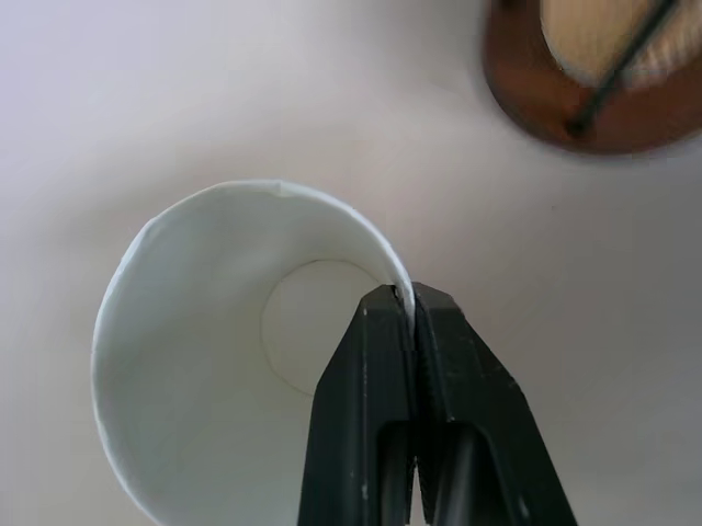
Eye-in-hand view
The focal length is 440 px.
i need the depth for point (129, 480)
Approximately 7.9 cm.
Need the closer of point (476, 96) and point (320, 431) to the camera.
Should be point (320, 431).
What depth does the camera see point (218, 191) at?
That's 8.4 cm.
Which is further into the scene, point (508, 382) or point (211, 197)?
Point (211, 197) is more distant.
